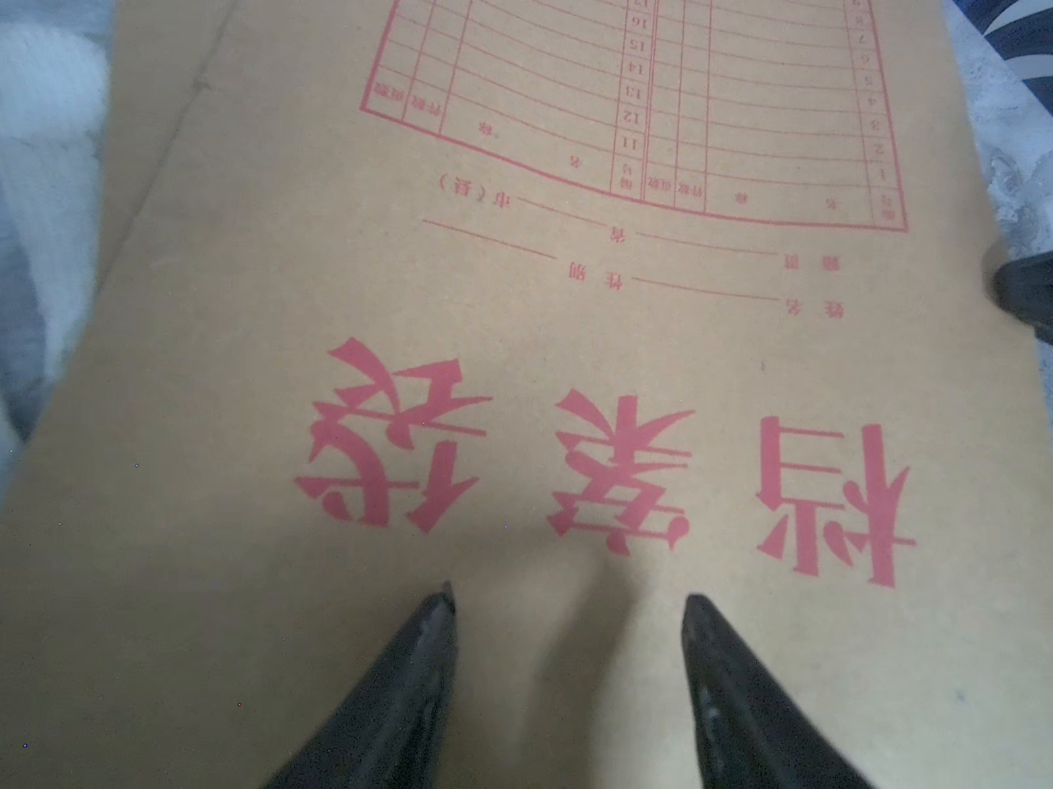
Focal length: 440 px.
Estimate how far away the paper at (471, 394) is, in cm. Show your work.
Real size ~ 26.3 cm
Edge pixels: (56, 394), (1041, 394)
Size in the image = 1041 - 56 = 985 px
Distance from the camera = focal length * real size / size in the image = 440 * 26.3 / 985 = 11.7 cm
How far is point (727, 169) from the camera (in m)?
0.143
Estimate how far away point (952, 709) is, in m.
0.109
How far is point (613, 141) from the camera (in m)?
0.137
